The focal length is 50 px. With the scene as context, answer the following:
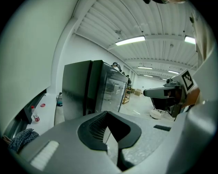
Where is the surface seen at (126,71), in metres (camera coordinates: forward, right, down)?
(4.866, 1.695, -1.541)

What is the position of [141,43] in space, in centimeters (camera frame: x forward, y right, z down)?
(168.7, 142.6, -190.9)

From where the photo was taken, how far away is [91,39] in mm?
1895

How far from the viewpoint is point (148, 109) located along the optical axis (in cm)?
216.1

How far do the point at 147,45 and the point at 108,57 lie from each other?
226.5cm

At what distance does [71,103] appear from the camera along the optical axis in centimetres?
22.2

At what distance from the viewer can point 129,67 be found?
192.36 inches

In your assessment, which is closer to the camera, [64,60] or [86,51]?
[64,60]

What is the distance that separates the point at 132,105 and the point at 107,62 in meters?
2.87

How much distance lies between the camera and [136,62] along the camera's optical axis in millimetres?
3637

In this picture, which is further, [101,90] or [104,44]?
[104,44]

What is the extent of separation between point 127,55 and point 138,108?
3.37m

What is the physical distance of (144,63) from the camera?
3470mm

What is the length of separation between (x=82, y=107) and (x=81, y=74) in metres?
0.12

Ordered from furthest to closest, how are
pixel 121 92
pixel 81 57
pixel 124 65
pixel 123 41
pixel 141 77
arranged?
pixel 141 77 → pixel 124 65 → pixel 81 57 → pixel 123 41 → pixel 121 92

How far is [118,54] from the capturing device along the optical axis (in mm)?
3335

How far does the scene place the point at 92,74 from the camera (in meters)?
0.14
